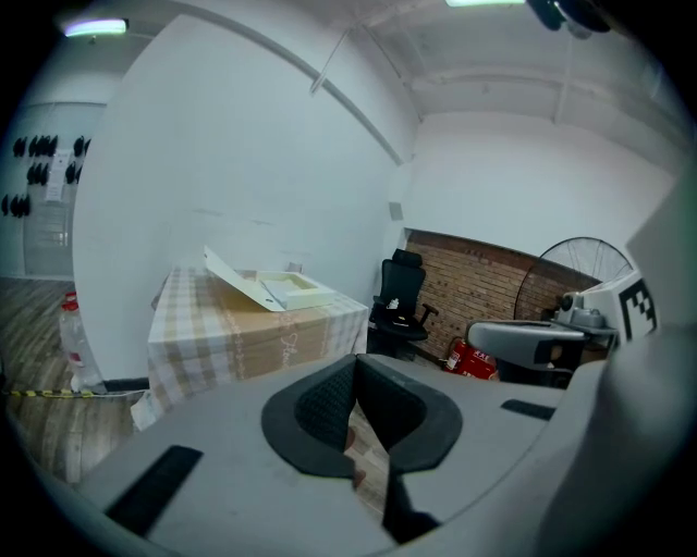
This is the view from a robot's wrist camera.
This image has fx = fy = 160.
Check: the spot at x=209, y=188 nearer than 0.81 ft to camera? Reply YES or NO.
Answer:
NO
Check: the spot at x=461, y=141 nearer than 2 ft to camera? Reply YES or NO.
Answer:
NO
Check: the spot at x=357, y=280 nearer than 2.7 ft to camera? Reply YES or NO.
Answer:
NO
